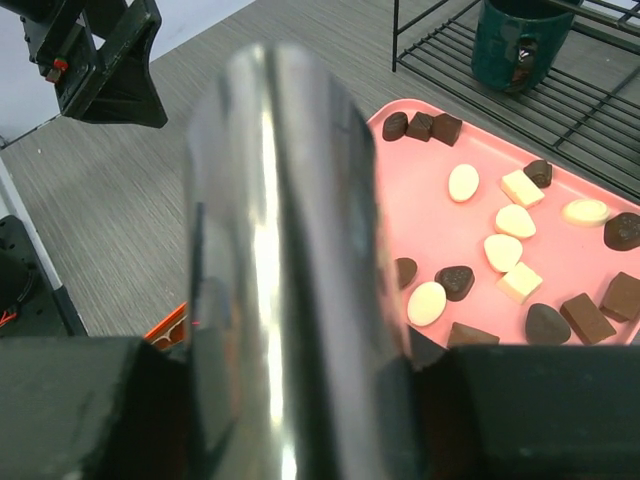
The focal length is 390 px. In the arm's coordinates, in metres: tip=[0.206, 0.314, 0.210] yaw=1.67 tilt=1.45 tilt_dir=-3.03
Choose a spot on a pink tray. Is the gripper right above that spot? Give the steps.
Pink tray: at (434, 230)
Where the gripper would land: (353, 391)
Gap right in the image ≈ 0.082 m
Gap up in the image ≈ 0.139 m
Image right, in the arm's axes = (cos(yaw), sin(yaw)) = (cos(1.67), sin(1.67)) = (-0.099, 0.995)
Image up, in the arm's axes = (-sin(yaw), cos(yaw)) = (-0.995, -0.099)
Move = gap right * image right + gap up * image up = 0.082 * (-0.099, 0.995) + 0.139 * (-0.995, -0.099) = (-0.146, 0.068) m
Goal = tip + move = (0.206, 0.314) + (-0.146, 0.068) = (0.060, 0.382) m
Length of the move = sqrt((-0.146)^2 + 0.068^2) = 0.161 m
Lined up (within 0.02 m)? 0.161 >= 0.02, so no
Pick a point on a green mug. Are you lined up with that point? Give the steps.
Green mug: at (521, 34)
Where the gripper would land: (353, 391)
Gap right in the image ≈ 0.176 m
Gap up in the image ≈ 0.289 m
Image right, in the arm's axes = (cos(yaw), sin(yaw)) = (cos(1.67), sin(1.67)) = (-0.099, 0.995)
Image up, in the arm's axes = (-sin(yaw), cos(yaw)) = (-0.995, -0.099)
Move = gap right * image right + gap up * image up = 0.176 * (-0.099, 0.995) + 0.289 * (-0.995, -0.099) = (-0.305, 0.147) m
Goal = tip + move = (0.206, 0.314) + (-0.305, 0.147) = (-0.099, 0.461) m
Length of the move = sqrt((-0.305)^2 + 0.147^2) = 0.339 m
Lined up (within 0.02 m)? 0.339 >= 0.02, so no
